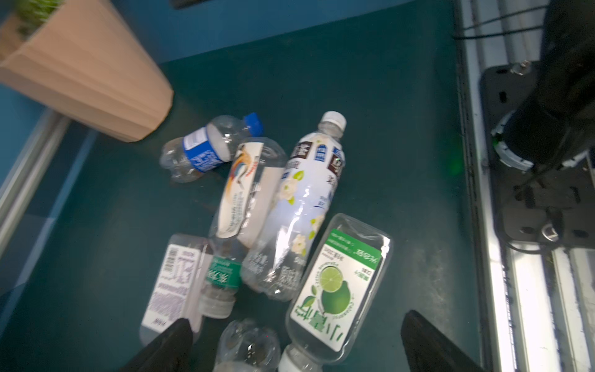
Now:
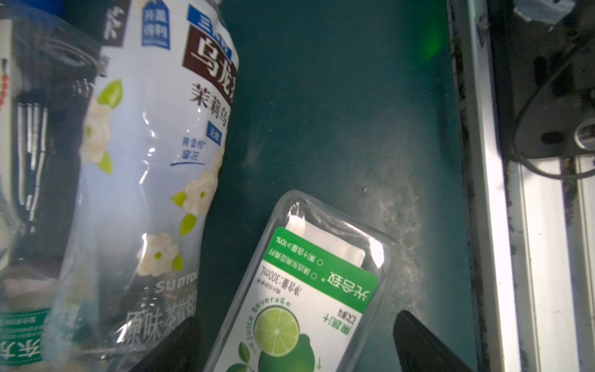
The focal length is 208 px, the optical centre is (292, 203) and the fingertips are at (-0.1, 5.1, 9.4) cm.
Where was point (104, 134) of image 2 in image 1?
[293, 189]
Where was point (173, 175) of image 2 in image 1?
[316, 210]
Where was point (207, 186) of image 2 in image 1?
[322, 219]
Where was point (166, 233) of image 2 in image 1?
[304, 235]
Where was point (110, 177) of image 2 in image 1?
[291, 206]
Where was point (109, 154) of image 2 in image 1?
[294, 197]
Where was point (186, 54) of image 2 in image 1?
[329, 164]
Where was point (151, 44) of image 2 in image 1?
[318, 159]
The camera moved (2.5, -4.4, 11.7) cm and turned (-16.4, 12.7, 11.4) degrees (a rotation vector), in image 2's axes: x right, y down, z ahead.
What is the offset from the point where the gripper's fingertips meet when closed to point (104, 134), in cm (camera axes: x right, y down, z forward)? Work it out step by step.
Match in image 1: (293, 189)
Lens distortion: small
With the camera's turn undone = (293, 189) rotated by (16.4, -12.7, -11.4) degrees = (235, 130)
Disparity in x = 235 - 104 = 131 px
Pixels from centre = 235 - 292 = -57 px
Depth = (focal length * move right - pixels from centre * move ahead) / disparity = (208 * 2.5 - (-57) * 11.7) / 131 = (520 - (-666.9)) / 131 = 1186.9 / 131 = 9.1 cm
Right of the camera = (x - centre x) * depth / focal length = (104 - 292) * 9.1 / 208 = -8.2 cm
Down from the camera = (y - centre y) * depth / focal length = (134 - 203) * 9.1 / 208 = -3.0 cm
Offset = (right, down, depth) - fingertips = (-8.2, -3.0, 9.1) - (-0.1, 5.1, 9.4) = (-8.1, -8.1, -0.3) cm
Between the fingers? no
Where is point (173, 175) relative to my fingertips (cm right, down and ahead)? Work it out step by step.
Match in image 1: (316, 210)
Lens distortion: small
With the camera's turn undone = (316, 210) rotated by (16.4, -12.7, -11.4) degrees = (265, 149)
Disparity in x = 265 - 173 = 92 px
Pixels from centre = 265 - 292 = -27 px
Depth = (focal length * move right - pixels from centre * move ahead) / disparity = (208 * 2.5 - (-27) * 11.7) / 92 = (520 - (-315.9)) / 92 = 835.9 / 92 = 9.1 cm
Right of the camera = (x - centre x) * depth / focal length = (173 - 292) * 9.1 / 208 = -5.2 cm
Down from the camera = (y - centre y) * depth / focal length = (175 - 203) * 9.1 / 208 = -1.2 cm
Offset = (right, down, depth) - fingertips = (-5.2, -1.2, 9.1) - (-0.1, 5.1, 9.4) = (-5.1, -6.3, -0.3) cm
Between the fingers? no
